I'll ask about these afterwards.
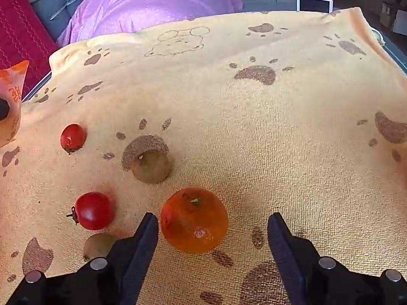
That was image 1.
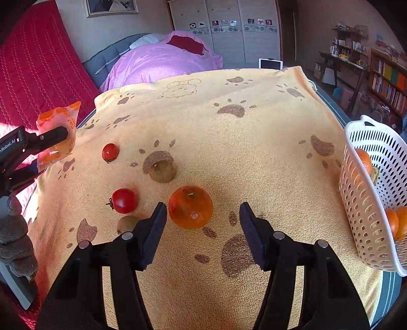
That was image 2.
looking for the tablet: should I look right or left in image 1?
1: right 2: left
1

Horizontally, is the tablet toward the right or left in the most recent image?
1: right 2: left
1

